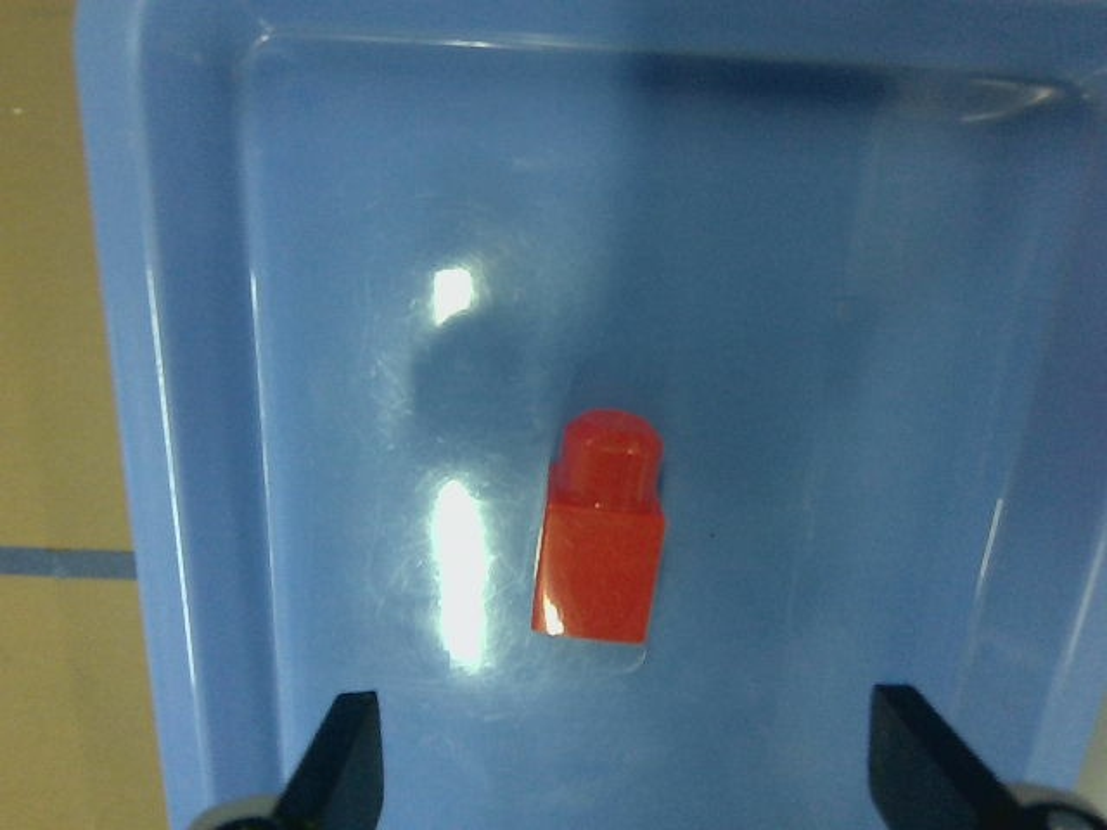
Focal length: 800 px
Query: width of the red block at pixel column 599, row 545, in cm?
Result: 3.0 centimetres
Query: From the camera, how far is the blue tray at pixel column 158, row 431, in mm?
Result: 201 millimetres
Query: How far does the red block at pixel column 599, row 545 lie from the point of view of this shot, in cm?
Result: 20.5 centimetres
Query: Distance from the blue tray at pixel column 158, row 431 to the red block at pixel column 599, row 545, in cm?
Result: 11.4 centimetres
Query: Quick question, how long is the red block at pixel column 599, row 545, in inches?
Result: 2.4 inches
